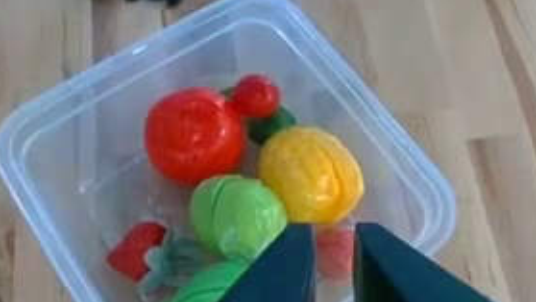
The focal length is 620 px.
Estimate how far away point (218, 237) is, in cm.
32.5
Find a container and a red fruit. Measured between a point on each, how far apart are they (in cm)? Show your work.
Container: at (85, 181), depth: about 37.2 cm
Red fruit: at (145, 237), depth: about 34.2 cm
Difference in the image plane: about 5.1 cm
Depth difference = 37.2 - 34.2 = 3.0 cm
Distance = sqrt(difference in the image plane^2 + depth difference^2) = sqrt(5.1^2 + 3.0^2) = 5.9 cm
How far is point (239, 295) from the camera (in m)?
0.077
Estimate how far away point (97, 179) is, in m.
0.373
